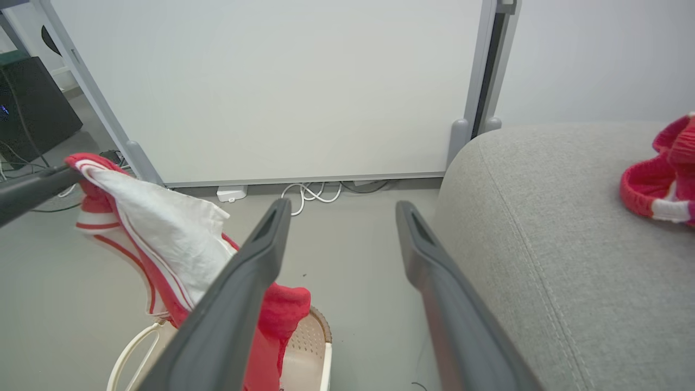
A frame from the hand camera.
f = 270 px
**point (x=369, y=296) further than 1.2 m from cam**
no

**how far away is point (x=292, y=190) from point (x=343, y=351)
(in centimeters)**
~54.2 cm

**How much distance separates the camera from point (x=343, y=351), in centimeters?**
~49.7 cm

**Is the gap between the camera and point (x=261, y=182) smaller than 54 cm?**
no

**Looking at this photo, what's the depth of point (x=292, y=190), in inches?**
~35.6 in

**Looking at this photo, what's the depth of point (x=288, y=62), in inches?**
~24.3 in

